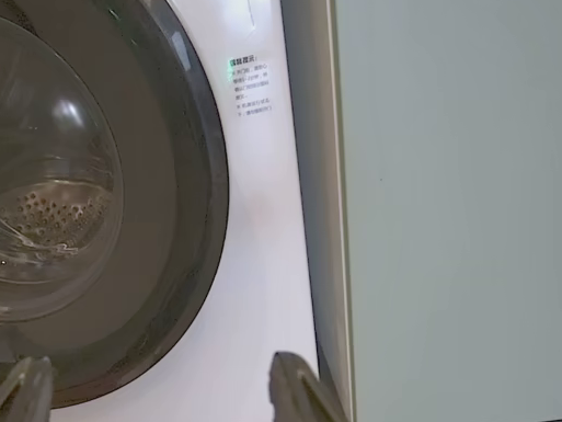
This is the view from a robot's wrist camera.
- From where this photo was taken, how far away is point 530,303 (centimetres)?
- 61 centimetres.
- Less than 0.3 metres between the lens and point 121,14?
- No.
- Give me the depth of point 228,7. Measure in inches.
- 18 inches.
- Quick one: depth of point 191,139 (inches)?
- 18 inches.
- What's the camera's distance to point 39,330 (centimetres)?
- 51 centimetres.
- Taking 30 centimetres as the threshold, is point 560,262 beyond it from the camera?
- Yes.
